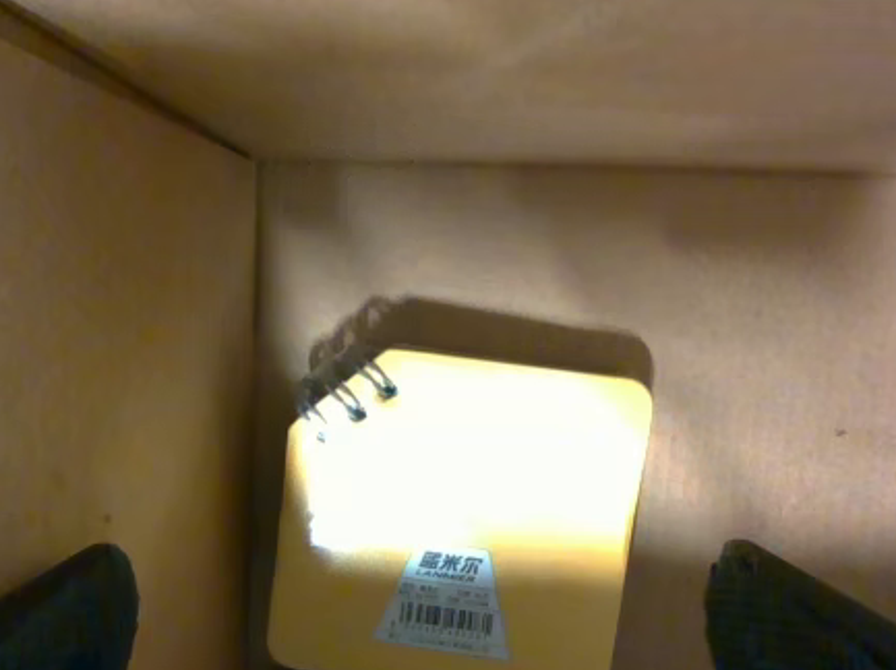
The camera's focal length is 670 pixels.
> Does moving the box at [710, 187] to the image centre require increasing its x-coordinate?
no
> Laying a cloth over one half of the frame, right or left, which half leaves the part of the box at [710, 187] uncovered?
left
